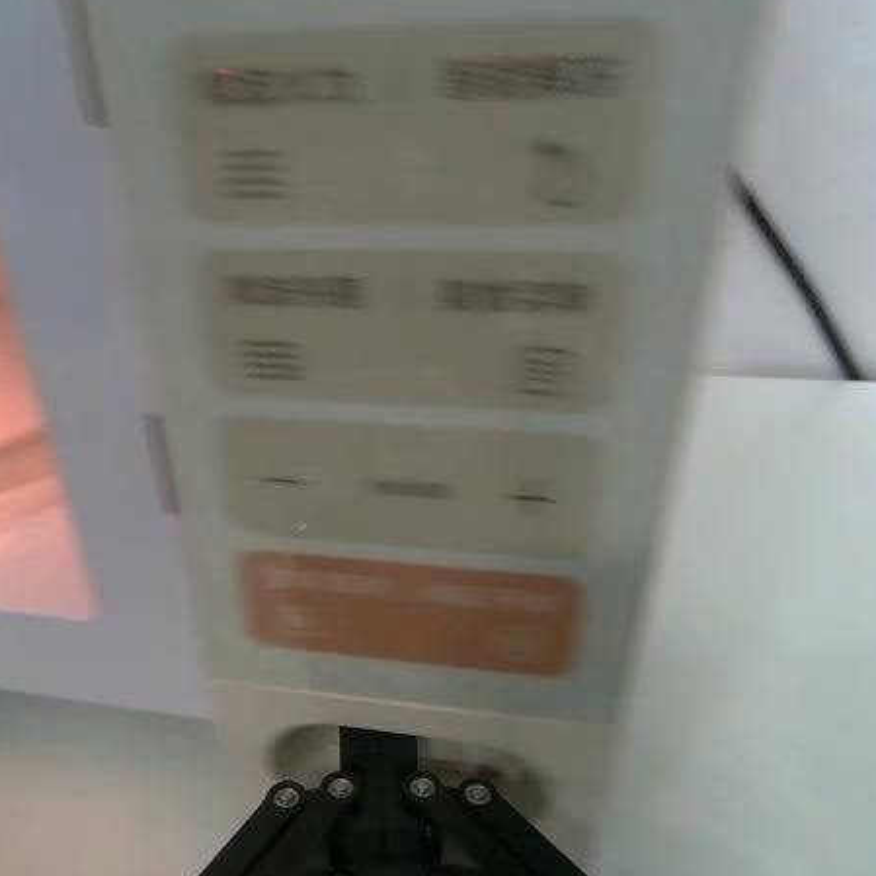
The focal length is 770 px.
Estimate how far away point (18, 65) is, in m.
0.099
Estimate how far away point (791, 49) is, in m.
0.323
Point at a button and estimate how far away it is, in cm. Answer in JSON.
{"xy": [517, 771], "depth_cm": 15.6}
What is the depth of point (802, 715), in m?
0.220
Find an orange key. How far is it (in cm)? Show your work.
Pixel: (406, 611)
Endpoints: (243, 600), (577, 628)
Size in pixels = √((577 − 243)² + (628 − 600)²) = 335 px
Physical size ≈ 5.8 cm
Distance from the camera = focal length × physical size / size in pixels = 770 × 5.8 / 335 = 13.3 cm
